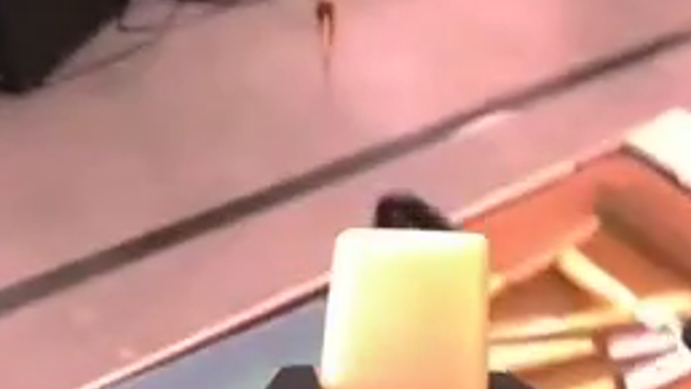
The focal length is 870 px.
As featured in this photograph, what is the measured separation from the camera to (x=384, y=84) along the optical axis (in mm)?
2600

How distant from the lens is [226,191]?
219.3cm

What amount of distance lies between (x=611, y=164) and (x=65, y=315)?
143.1cm

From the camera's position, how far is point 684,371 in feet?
1.906

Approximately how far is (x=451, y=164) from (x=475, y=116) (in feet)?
0.813

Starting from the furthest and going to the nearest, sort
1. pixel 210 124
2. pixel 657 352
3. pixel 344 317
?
pixel 210 124 → pixel 657 352 → pixel 344 317

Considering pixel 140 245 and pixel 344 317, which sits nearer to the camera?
pixel 344 317

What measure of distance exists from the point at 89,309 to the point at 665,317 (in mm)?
1473

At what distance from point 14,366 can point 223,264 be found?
50.2 cm

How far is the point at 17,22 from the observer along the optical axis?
246.3cm

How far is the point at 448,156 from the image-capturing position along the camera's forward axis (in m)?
2.305

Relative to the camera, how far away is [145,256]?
6.541 feet

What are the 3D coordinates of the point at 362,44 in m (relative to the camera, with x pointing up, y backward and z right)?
(0.470, -2.795, 0.052)

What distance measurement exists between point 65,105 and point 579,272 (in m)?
2.126

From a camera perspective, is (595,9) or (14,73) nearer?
(14,73)

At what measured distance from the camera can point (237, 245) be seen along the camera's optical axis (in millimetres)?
2025

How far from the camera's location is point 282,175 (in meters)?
2.245

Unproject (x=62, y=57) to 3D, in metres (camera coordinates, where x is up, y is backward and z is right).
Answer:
(0.423, -2.713, -0.882)

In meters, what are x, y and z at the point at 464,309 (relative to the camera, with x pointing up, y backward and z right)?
(-0.013, -0.095, 0.013)

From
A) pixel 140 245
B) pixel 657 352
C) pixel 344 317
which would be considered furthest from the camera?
pixel 140 245

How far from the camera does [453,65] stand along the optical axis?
105.69 inches

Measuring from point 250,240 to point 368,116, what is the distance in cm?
61.0
